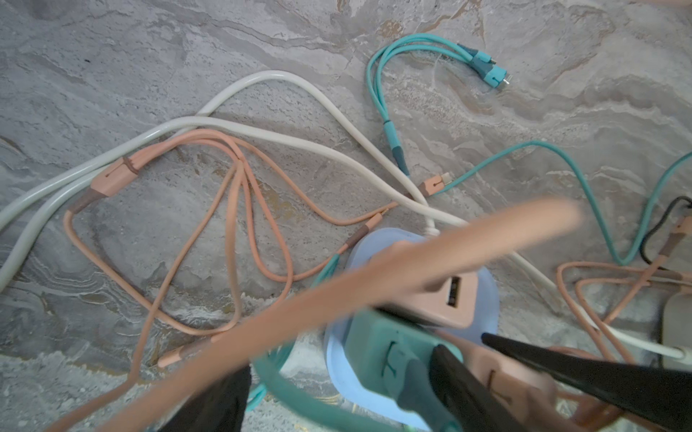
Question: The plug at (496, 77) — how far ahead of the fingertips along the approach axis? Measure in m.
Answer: I'd say 0.177 m.

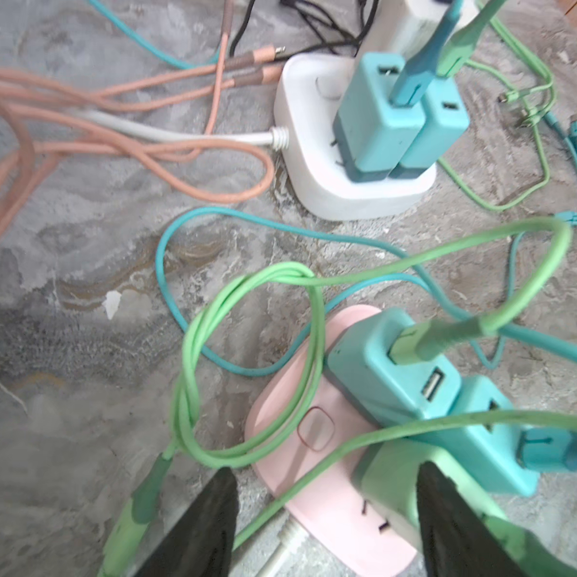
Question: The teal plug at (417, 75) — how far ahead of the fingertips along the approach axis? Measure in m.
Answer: I'd say 0.096 m.

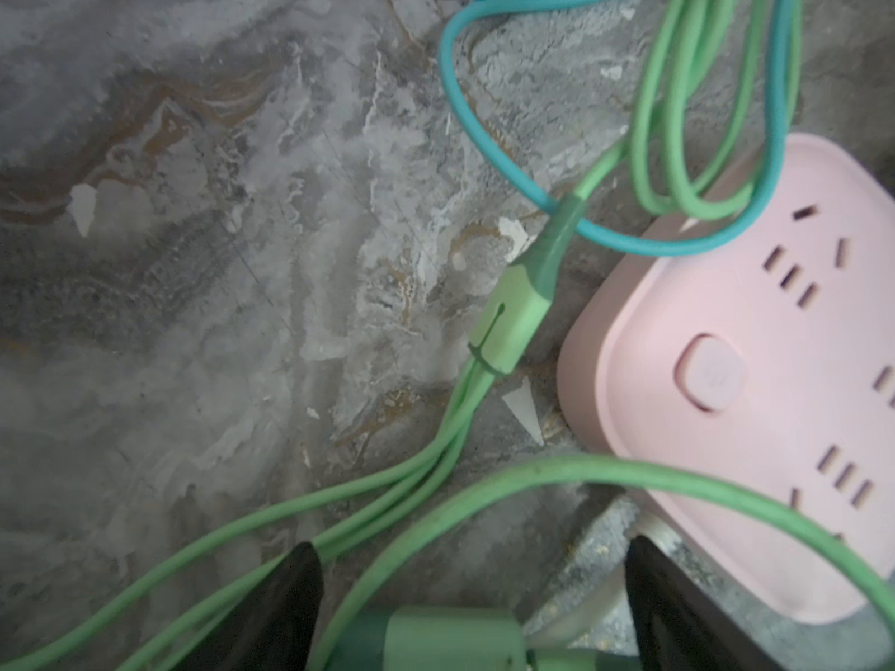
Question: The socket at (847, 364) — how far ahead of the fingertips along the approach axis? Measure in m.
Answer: I'd say 0.020 m.

